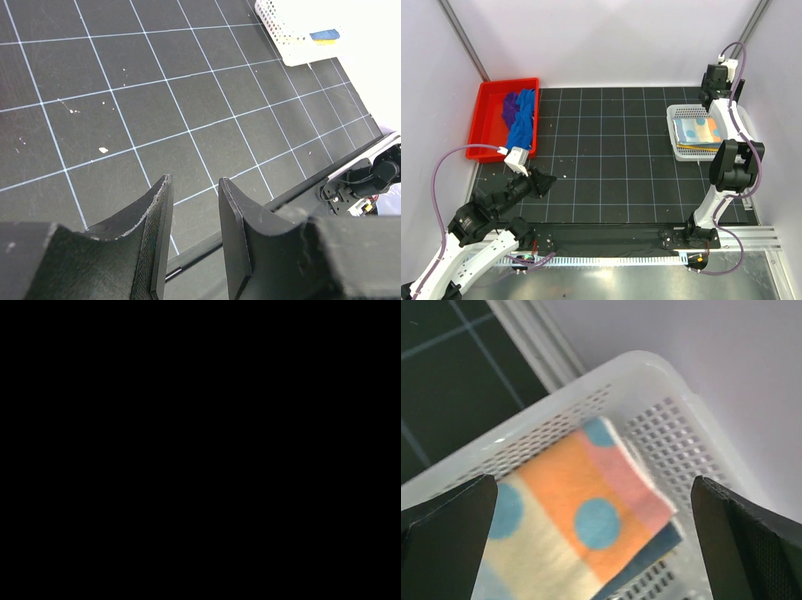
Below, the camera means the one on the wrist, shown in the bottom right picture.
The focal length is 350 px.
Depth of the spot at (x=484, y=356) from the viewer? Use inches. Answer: 13.7 in, roughly.
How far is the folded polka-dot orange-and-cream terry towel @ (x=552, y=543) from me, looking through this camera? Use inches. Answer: Approximately 11.8 in.
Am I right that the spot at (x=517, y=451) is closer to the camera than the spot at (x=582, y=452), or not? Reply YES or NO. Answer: YES
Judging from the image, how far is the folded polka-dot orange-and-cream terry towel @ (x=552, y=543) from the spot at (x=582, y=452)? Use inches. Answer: Estimated: 3.3 in.
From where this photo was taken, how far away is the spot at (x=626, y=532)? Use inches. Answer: Estimated at 12.7 in.
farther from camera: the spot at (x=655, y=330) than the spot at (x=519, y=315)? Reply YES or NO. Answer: NO
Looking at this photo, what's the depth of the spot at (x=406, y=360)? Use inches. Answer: I'd estimate 12.7 in.
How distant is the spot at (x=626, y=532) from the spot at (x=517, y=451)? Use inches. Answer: Around 5.1 in.
